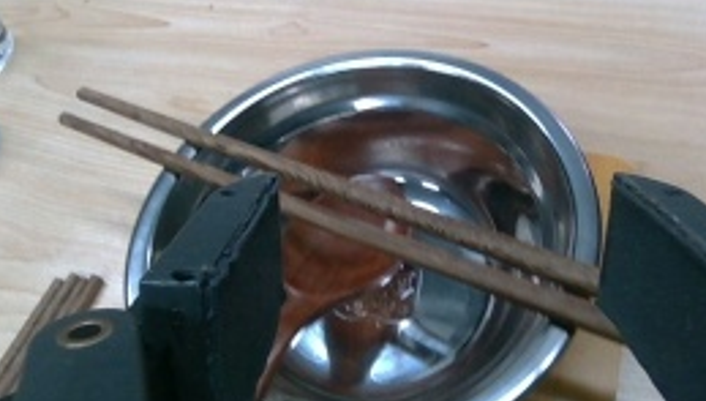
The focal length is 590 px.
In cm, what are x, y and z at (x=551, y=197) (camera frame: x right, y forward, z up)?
(5.9, 17.0, 0.1)

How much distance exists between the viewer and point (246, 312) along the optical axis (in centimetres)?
8.2

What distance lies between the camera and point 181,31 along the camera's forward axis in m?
0.324

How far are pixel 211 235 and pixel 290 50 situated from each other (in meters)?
0.229

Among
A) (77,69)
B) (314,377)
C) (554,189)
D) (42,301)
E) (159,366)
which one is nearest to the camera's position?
(159,366)

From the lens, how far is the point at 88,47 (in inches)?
13.07

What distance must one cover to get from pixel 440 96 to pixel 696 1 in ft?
0.494

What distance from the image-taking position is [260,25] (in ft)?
1.024

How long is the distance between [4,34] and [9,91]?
42 mm

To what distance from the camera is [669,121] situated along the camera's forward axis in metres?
0.224

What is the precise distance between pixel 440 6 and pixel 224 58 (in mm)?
112

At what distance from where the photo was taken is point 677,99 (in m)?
0.230

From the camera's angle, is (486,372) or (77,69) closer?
(486,372)

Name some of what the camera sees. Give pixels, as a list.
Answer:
- chopsticks (339, 186)

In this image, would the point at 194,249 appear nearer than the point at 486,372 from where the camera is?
Yes

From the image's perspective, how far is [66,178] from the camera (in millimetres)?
277

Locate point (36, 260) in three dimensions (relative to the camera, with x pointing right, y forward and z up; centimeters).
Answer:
(-12.9, 25.3, -2.4)

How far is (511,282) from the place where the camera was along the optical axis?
147mm
